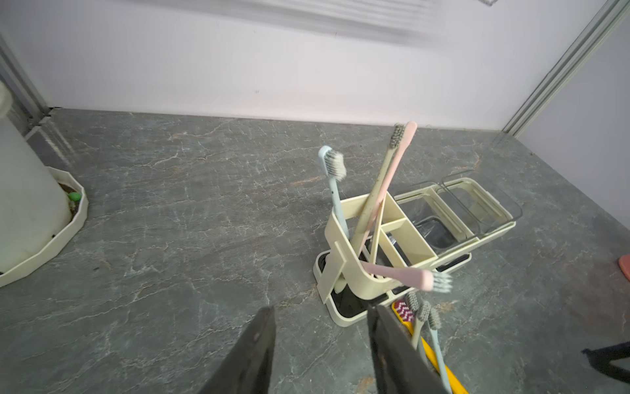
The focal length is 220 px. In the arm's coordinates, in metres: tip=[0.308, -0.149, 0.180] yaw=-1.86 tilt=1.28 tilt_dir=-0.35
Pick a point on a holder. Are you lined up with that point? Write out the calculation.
Holder: at (344, 262)
Where the gripper would land if it went straight down: (285, 385)
Error right in the image ≈ 0.036 m
Error up in the image ≈ 0.067 m
Image right, in the arm's axes = (cos(yaw), sin(yaw)) = (cos(-1.86), sin(-1.86)) = (-0.285, -0.958)
Image up, in the arm's axes = (-sin(yaw), cos(yaw)) = (0.958, -0.285)
Move = error right × image right + error up × image up = 0.036 × (-0.285, -0.958) + 0.067 × (0.958, -0.285) = (0.054, -0.054) m
New position = tip + move = (0.308, -0.149) + (0.054, -0.054) = (0.362, -0.203) m
Length of the move = √(0.054² + (-0.054)²) = 0.076 m
Lined up (within 0.02 m)? 0.076 ≥ 0.02, so no
